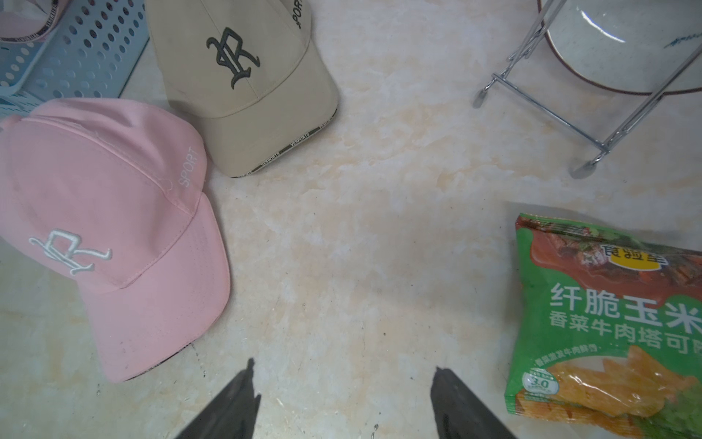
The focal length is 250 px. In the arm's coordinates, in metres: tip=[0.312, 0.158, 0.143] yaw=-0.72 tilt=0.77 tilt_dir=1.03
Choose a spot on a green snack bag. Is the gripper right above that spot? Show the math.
Green snack bag: at (607, 323)
Going straight down, the gripper lands at: (371, 340)
Gap right in the image: about 0.153 m
Gap up in the image: about 0.018 m
Image right, in the arm's axes = (cos(yaw), sin(yaw)) = (cos(-0.72), sin(-0.72)) = (0.752, -0.659)
Image up, in the arm's axes = (-sin(yaw), cos(yaw)) = (0.659, 0.752)
Move = gap right * image right + gap up * image up = 0.153 * (0.752, -0.659) + 0.018 * (0.659, 0.752) = (0.127, -0.087) m
New position = tip + move = (0.312, 0.158) + (0.127, -0.087) = (0.439, 0.071) m
Length of the move = sqrt(0.127^2 + (-0.087)^2) = 0.154 m
Lined up (within 0.02 m)? 0.154 >= 0.02, so no
